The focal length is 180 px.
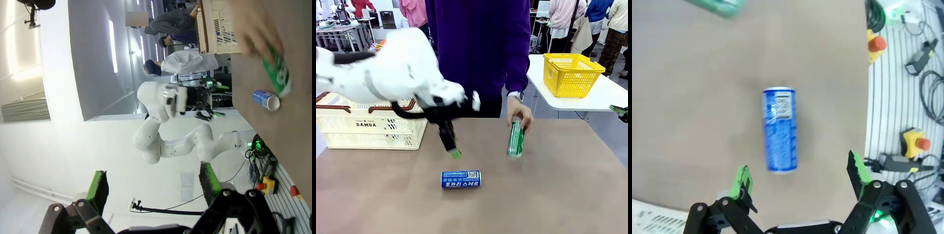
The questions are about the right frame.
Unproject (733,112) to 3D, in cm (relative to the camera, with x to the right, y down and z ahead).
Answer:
(-9.6, -1.3, 29.6)

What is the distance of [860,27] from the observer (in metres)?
0.310

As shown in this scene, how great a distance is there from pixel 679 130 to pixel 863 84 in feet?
1.189

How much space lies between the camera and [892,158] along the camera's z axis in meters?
0.465

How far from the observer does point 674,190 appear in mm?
290

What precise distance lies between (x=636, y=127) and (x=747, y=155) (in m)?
0.248

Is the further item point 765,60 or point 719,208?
point 765,60

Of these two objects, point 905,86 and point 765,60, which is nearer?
point 765,60

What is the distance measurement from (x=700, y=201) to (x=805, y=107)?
0.279 m

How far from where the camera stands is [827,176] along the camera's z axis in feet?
1.090

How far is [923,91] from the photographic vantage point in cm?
49.4

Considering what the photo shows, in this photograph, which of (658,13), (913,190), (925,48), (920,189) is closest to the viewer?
(913,190)

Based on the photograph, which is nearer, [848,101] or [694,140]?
[694,140]

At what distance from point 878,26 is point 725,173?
54.6 cm

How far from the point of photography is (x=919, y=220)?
63 millimetres

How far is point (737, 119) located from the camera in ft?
0.979

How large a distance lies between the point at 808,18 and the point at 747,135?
0.801ft

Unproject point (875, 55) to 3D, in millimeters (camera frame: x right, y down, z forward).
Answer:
(227, -169, 406)

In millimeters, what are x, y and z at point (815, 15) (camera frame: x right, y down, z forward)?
(51, -201, 296)

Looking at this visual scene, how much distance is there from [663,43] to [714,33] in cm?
11.2

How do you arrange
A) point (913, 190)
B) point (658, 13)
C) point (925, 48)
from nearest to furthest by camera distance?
point (913, 190)
point (658, 13)
point (925, 48)

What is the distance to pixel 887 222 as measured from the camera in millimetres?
427

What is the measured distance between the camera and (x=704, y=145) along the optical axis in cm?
29.4
